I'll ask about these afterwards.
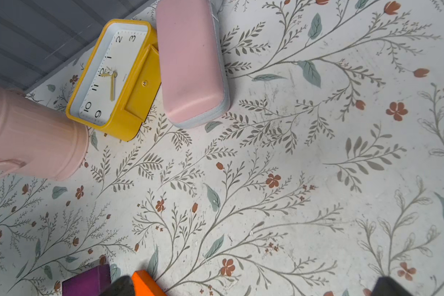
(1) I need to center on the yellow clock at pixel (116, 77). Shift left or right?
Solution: left
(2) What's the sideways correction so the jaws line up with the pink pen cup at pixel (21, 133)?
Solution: left 27.7 cm
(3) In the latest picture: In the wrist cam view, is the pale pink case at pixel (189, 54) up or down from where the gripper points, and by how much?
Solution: up 5.6 cm
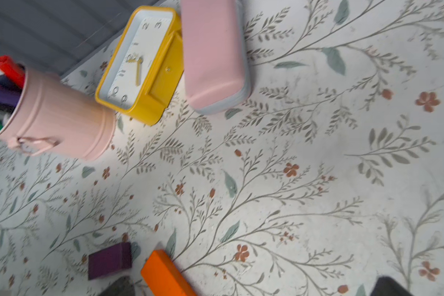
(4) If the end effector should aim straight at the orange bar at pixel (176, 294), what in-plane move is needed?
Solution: left 8.2 cm and down 14.0 cm
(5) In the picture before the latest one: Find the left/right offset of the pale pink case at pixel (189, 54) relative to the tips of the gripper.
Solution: left 7.8 cm
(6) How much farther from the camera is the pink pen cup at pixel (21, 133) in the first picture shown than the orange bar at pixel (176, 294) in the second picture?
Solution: 4.1 cm
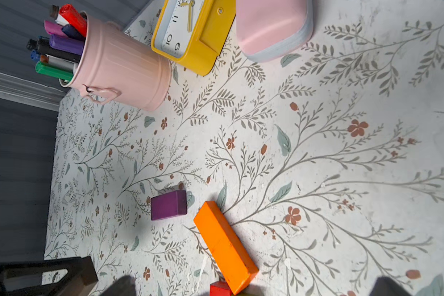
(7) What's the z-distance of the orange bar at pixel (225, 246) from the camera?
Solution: 24.6 cm
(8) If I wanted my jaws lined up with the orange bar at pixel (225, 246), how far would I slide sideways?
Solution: left 3.4 cm
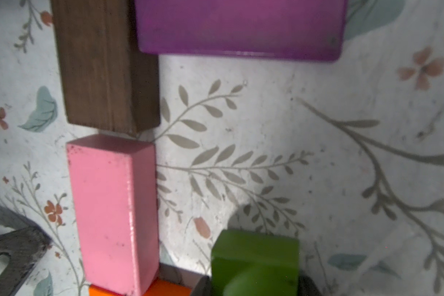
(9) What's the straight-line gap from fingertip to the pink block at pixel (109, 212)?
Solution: 6.4 cm
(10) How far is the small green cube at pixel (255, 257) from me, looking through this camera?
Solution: 8.3 cm
